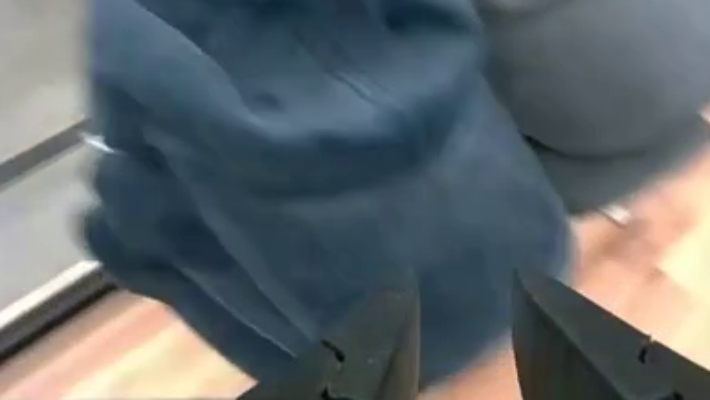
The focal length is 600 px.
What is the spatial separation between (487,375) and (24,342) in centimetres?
36.0

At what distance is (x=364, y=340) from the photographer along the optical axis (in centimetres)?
7.6

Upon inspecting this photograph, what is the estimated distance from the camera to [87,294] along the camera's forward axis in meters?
0.506

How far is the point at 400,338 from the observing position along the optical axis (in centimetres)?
7.7

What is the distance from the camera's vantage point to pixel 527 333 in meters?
0.091

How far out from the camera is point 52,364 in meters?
0.475

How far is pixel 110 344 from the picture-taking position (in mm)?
483

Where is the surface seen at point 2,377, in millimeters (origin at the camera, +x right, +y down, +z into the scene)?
(-260, 132, 468)

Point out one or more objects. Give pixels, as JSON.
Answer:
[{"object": "grey hat", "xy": [610, 15]}, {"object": "blue hat", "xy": [309, 125]}]

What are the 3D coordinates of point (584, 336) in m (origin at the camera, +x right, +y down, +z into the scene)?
(0.029, 0.017, 0.073)

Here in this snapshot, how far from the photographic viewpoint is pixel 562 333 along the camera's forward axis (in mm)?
76

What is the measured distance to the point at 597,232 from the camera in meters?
0.544
